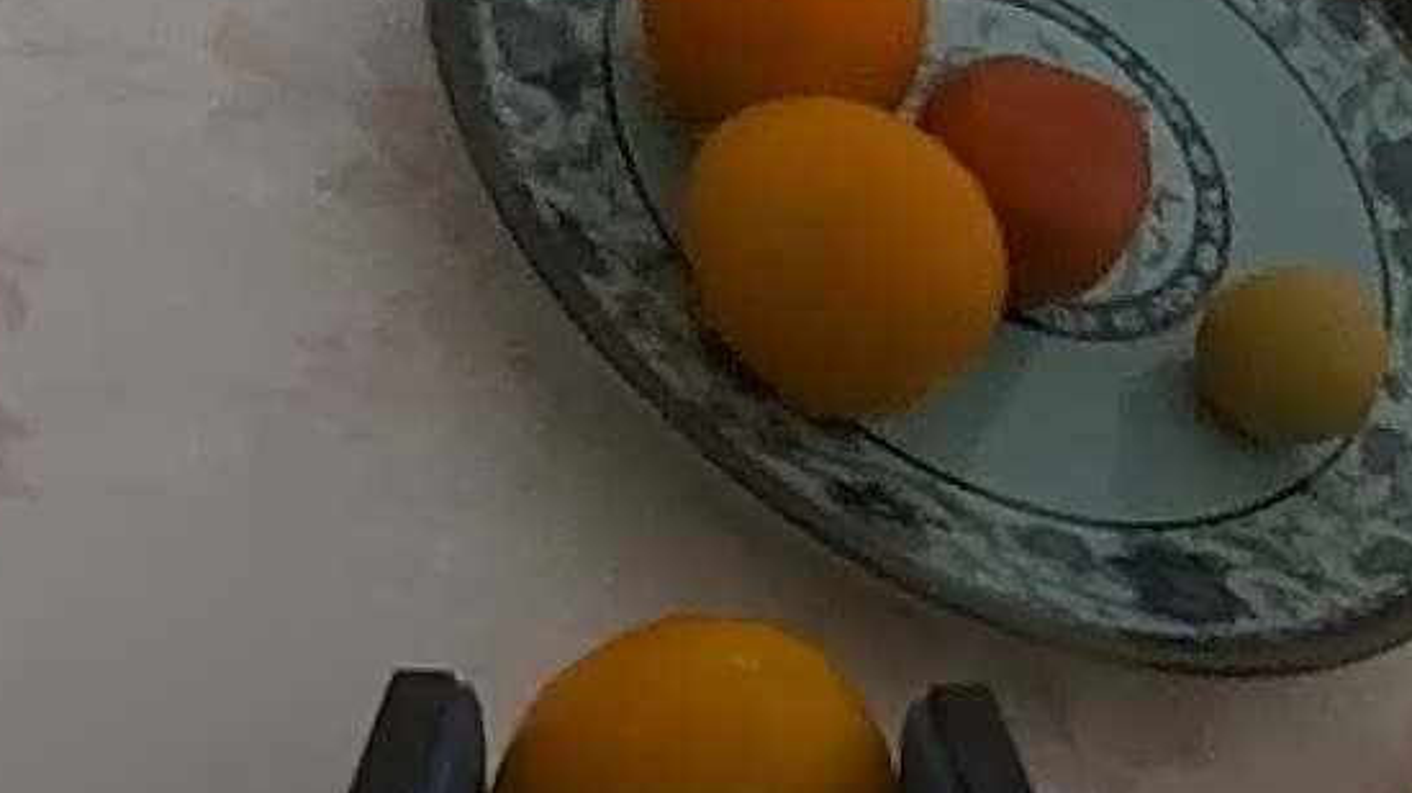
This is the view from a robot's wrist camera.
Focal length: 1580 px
> If a detector's box slid from the large orange at pixel <848, 263> onto the small yellow-green fruit at pixel <1290, 342> by mistake, did it slide left or right?
A: left
B: right
B: right
> To stack the red fruit at pixel <1064, 157> on top of the small yellow-green fruit at pixel <1290, 342>, which way across the picture must the red fruit at pixel <1064, 157> be moved, left or right?
A: left
B: right
B: right
> Measuring each object's horizontal distance from the right edge of the image, which is farther, the large orange at pixel <848, 263> or the red fruit at pixel <1064, 157>?
A: the large orange
B: the red fruit
A: the large orange
> Working up from the photo's lower edge, would the red fruit at pixel <1064, 157> be met later than the small yellow-green fruit at pixel <1290, 342>?
A: yes
B: no
A: yes
